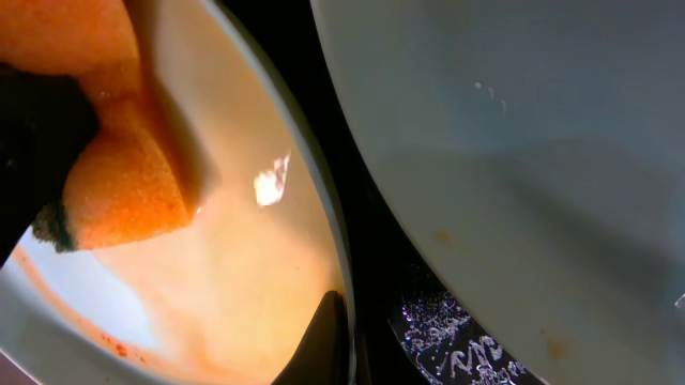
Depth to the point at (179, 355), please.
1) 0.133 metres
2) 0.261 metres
1) 0.133 metres
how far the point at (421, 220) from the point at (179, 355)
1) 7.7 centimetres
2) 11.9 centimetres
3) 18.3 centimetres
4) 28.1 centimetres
2) 11.9 centimetres
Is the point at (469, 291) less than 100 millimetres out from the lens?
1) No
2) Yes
2) Yes
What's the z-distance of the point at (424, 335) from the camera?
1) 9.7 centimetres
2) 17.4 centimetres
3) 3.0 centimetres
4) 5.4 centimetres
1) 9.7 centimetres
